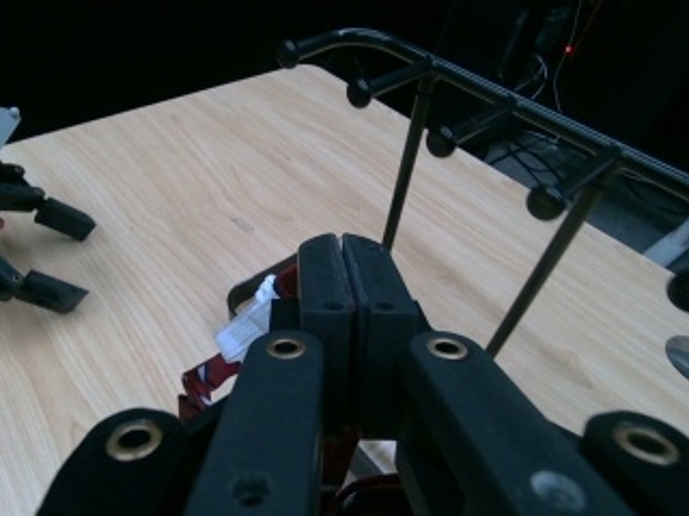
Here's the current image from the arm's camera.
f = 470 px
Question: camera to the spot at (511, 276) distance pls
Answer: 40.4 cm

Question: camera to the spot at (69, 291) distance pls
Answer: 29.5 cm

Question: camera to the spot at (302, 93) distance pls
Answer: 58.4 cm

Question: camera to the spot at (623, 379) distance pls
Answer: 34.6 cm

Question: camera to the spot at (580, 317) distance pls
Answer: 38.2 cm

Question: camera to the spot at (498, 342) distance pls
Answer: 27.2 cm

